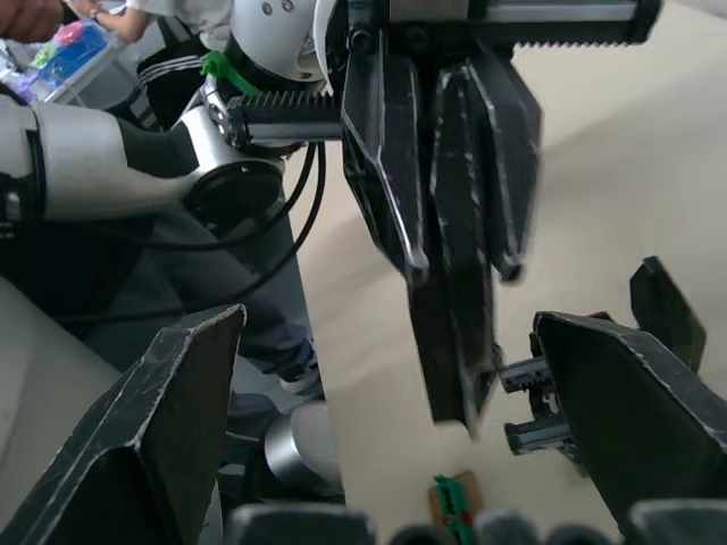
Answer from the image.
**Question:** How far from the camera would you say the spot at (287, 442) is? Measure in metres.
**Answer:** 0.41

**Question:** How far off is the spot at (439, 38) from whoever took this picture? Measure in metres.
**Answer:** 0.09

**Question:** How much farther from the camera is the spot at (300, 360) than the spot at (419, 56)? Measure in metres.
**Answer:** 0.98

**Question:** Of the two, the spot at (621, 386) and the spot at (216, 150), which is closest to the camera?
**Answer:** spot at (621, 386)

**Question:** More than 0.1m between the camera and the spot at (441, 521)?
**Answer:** Yep

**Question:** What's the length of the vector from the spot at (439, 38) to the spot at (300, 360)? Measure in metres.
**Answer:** 1.03

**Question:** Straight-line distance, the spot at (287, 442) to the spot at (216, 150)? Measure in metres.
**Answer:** 0.27

